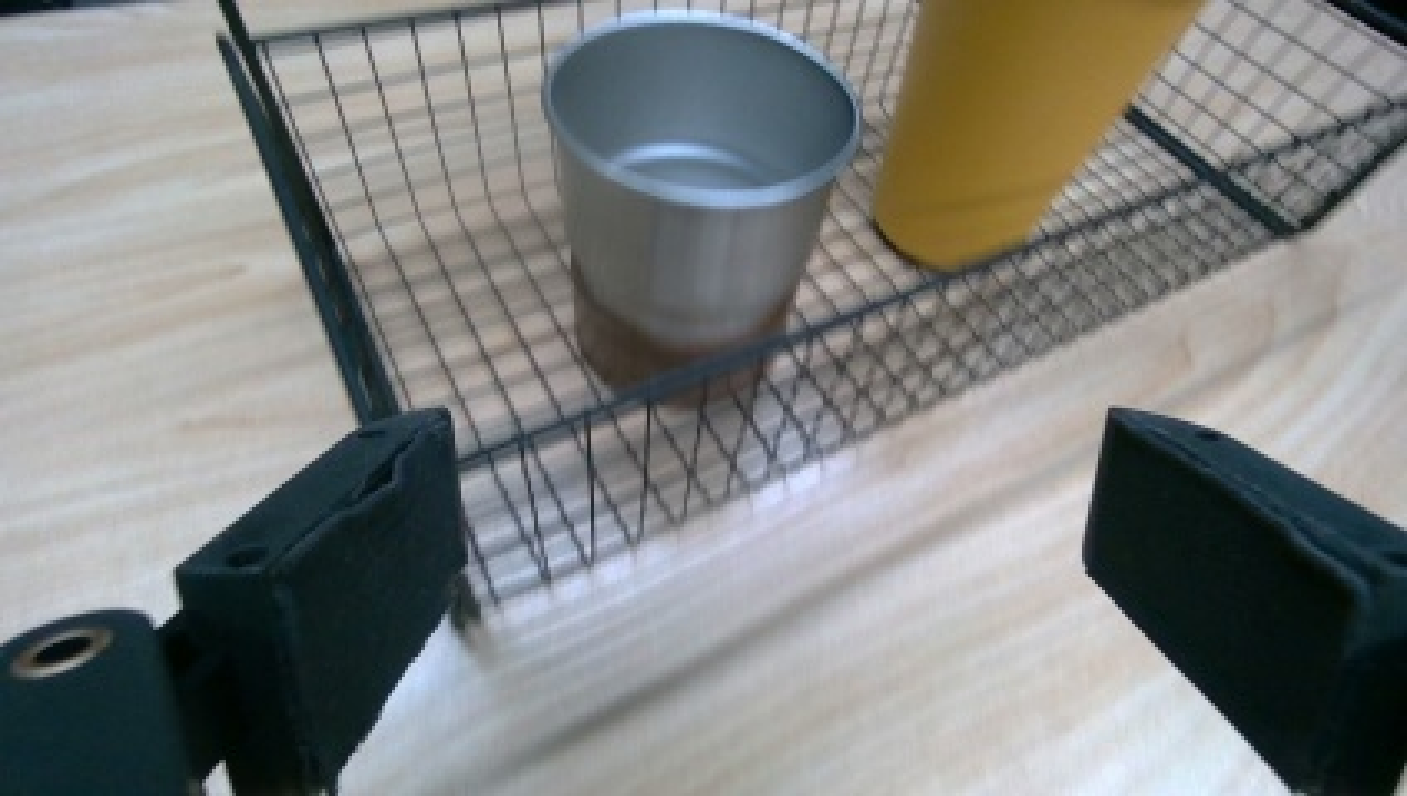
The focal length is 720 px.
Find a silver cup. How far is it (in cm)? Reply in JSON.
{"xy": [701, 107], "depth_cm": 21.8}
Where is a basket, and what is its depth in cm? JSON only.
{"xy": [446, 194], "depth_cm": 26.6}
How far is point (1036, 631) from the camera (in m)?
0.198
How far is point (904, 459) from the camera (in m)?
0.225
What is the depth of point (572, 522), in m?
0.200
